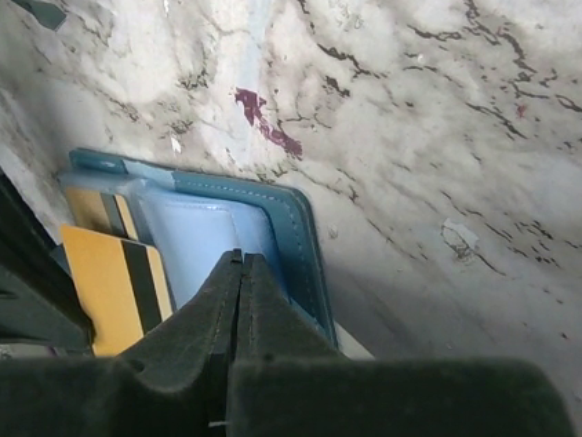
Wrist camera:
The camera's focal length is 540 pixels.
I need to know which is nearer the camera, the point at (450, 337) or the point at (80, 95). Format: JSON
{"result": "point at (450, 337)"}
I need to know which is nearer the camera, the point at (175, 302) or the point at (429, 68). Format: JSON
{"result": "point at (429, 68)"}
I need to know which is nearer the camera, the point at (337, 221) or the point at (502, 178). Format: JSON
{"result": "point at (502, 178)"}
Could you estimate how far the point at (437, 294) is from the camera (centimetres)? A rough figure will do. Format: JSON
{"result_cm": 11}
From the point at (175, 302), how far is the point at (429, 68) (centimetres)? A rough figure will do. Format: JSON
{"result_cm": 14}
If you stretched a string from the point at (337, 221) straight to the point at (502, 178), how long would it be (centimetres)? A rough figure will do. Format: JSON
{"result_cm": 4}
